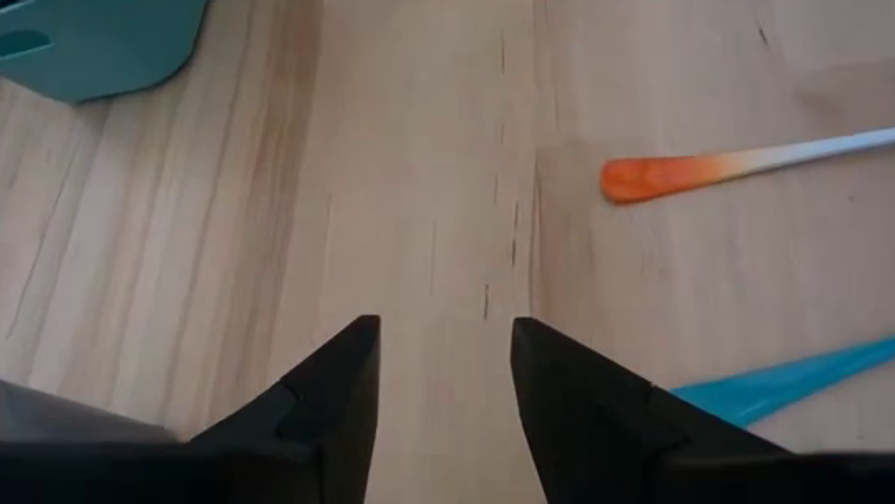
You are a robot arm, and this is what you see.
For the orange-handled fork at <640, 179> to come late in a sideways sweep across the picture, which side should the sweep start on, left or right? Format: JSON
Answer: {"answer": "left"}
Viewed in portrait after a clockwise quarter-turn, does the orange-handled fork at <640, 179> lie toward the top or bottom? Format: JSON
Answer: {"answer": "bottom"}
